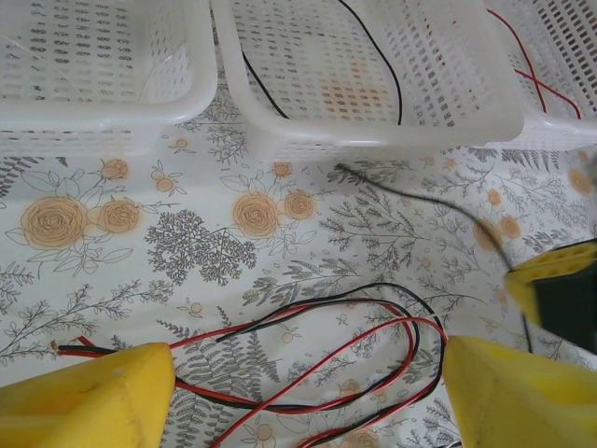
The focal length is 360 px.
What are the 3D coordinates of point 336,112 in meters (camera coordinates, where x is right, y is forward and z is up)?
(0.036, 0.379, 0.117)

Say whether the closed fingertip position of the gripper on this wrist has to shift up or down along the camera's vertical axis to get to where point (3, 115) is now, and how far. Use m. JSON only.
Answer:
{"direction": "up", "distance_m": 0.085}

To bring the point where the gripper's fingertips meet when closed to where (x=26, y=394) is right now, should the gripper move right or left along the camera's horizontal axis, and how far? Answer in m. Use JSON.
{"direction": "left", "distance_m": 0.054}

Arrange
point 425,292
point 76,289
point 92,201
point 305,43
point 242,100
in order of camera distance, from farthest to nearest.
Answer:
point 305,43 → point 425,292 → point 92,201 → point 76,289 → point 242,100

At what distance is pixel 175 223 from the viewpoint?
285mm

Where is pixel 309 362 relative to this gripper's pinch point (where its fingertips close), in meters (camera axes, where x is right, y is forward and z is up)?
(0.004, 0.188, -0.073)

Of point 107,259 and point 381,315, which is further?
point 381,315

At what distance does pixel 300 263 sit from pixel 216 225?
0.077 meters

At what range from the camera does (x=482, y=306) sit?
1.186ft

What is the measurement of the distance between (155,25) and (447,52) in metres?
0.284

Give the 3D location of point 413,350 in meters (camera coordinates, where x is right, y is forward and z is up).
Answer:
(0.097, 0.314, -0.109)

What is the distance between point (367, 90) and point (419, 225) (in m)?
0.163

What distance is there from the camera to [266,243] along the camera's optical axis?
30.6cm

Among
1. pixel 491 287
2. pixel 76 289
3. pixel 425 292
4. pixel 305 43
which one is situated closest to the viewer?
pixel 76 289

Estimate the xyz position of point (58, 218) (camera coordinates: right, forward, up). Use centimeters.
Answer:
(-17.4, 25.7, 0.4)

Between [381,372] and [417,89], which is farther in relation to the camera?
[417,89]

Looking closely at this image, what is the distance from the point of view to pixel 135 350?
85mm

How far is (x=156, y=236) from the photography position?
0.904 ft

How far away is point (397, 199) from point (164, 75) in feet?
0.795

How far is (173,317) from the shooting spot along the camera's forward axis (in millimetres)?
260

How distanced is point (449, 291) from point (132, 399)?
334 millimetres

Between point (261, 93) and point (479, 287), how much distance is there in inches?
11.52

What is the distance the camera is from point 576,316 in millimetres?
223

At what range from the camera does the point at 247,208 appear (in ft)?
1.019

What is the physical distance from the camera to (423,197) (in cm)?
38.6

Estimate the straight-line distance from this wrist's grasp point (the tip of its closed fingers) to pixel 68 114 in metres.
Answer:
0.170
